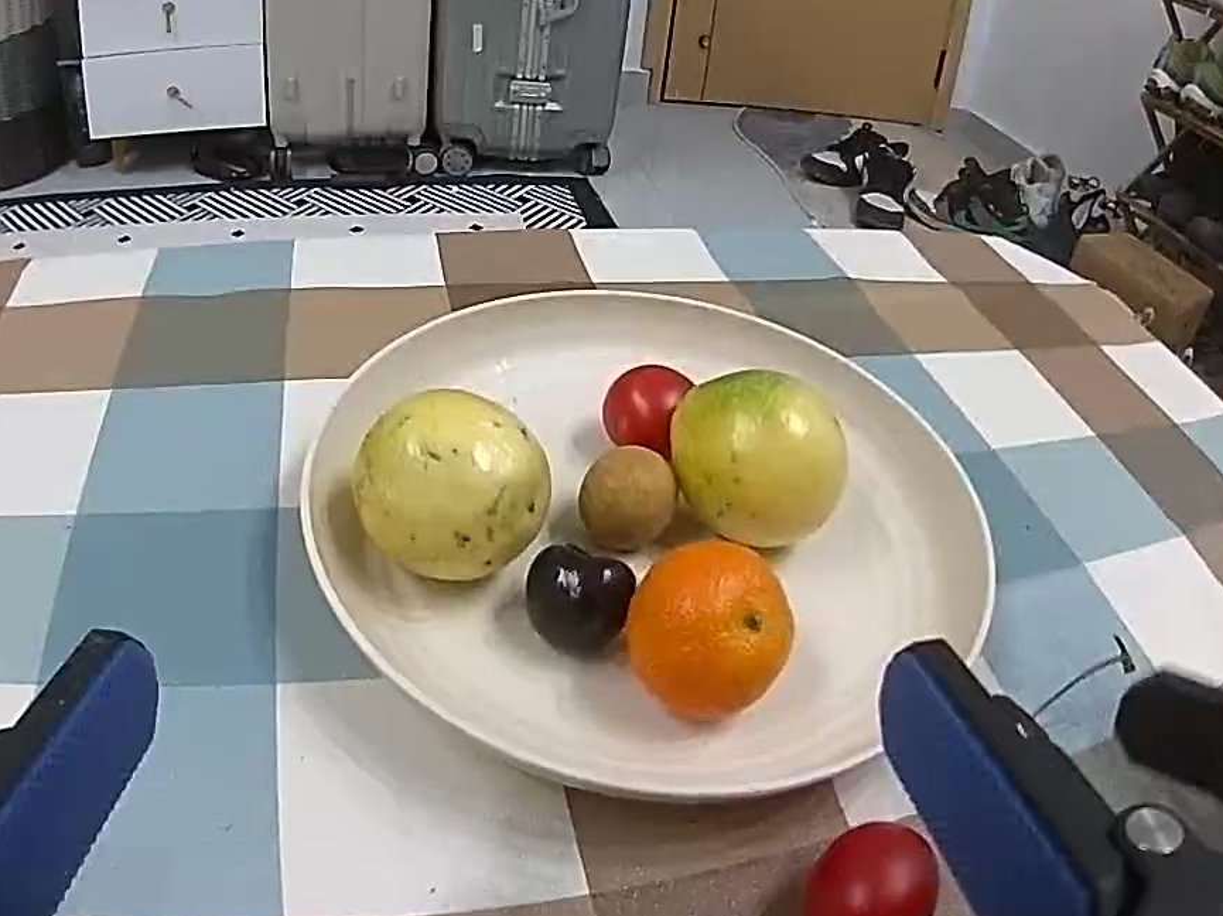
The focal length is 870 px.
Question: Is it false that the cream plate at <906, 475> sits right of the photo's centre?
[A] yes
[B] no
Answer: B

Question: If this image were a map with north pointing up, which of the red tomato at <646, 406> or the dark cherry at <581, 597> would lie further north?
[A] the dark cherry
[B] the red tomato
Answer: B

